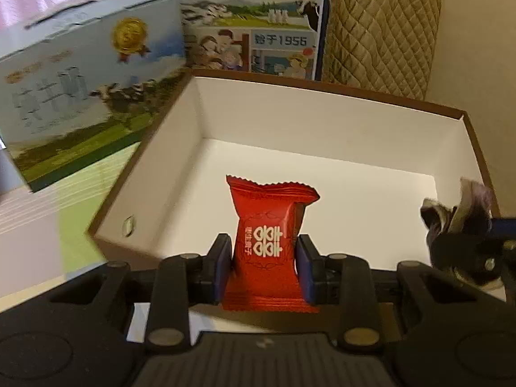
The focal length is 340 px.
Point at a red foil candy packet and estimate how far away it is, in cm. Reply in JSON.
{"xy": [263, 278], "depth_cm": 13.6}
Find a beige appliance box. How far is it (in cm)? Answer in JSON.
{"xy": [375, 153], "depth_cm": 43.0}
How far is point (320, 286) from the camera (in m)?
0.101
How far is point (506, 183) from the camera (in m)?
0.732
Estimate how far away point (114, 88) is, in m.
0.390
